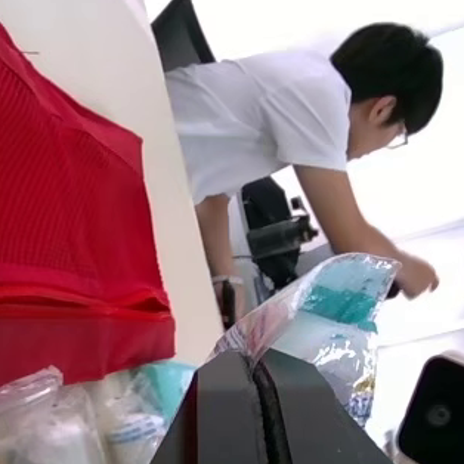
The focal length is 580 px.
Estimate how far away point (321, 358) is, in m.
0.10
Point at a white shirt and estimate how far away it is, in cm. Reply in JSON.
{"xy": [262, 114], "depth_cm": 100.3}
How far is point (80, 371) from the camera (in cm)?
26.7
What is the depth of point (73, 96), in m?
0.37
